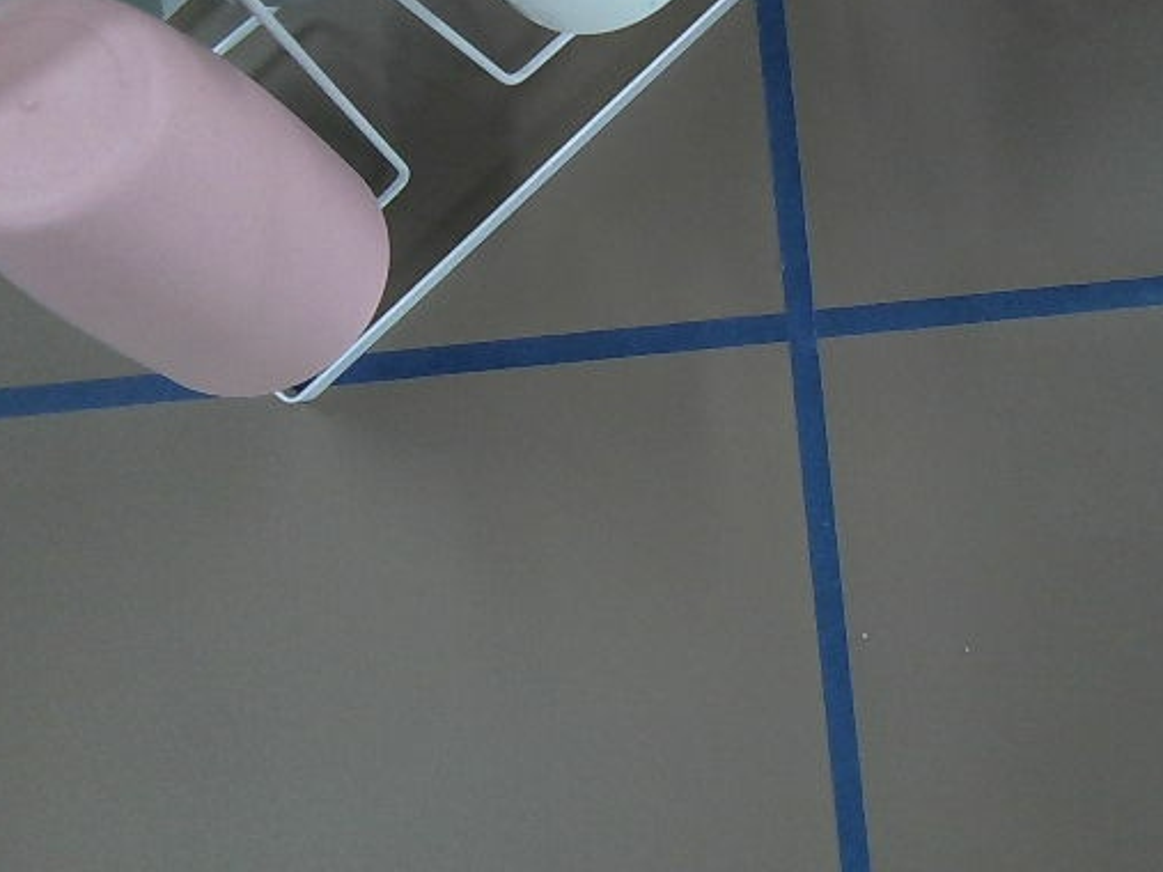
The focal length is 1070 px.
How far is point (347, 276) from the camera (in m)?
0.28
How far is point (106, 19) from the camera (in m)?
0.21
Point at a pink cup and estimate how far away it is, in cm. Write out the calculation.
Location: (152, 196)
Endpoints: (71, 320), (234, 70)
Size in pixels = √((234 − 71)² + (320 − 70)²) = 298 px
Physical size ≈ 6.5 cm
Depth = focal length × physical size / size in pixels = 1070 × 6.5 / 298 = 23.3 cm
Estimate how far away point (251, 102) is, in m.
0.24
